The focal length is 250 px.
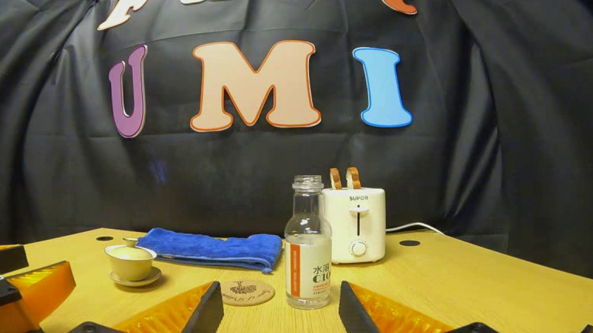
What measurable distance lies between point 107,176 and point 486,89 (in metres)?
1.42

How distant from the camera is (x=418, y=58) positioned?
77.4cm

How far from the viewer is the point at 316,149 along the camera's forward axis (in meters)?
0.73

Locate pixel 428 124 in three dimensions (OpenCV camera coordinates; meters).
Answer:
(0.445, -0.167, 0.742)

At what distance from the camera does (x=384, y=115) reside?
744 mm

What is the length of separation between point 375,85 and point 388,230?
1.771 feet

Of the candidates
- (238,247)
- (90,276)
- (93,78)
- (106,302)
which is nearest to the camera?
(106,302)

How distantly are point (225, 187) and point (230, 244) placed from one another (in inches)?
9.01

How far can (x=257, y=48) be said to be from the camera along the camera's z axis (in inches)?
28.97

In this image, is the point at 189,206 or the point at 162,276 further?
the point at 189,206

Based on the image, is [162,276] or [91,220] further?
[91,220]

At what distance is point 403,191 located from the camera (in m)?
0.73

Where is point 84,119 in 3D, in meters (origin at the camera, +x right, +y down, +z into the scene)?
(-0.756, -0.211, 0.630)

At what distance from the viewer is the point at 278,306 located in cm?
30.9

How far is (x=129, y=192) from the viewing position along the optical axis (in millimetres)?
661

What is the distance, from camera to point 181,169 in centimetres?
70.3

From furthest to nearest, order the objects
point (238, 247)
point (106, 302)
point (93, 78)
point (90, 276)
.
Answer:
point (93, 78), point (238, 247), point (90, 276), point (106, 302)

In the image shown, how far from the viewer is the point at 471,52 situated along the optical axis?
0.77 meters

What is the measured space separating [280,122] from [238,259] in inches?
17.84

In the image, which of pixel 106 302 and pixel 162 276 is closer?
pixel 106 302

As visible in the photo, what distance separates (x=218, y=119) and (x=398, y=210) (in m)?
0.65

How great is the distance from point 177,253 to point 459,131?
0.96 m

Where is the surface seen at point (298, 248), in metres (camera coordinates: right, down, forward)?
(0.003, 0.122, 0.305)
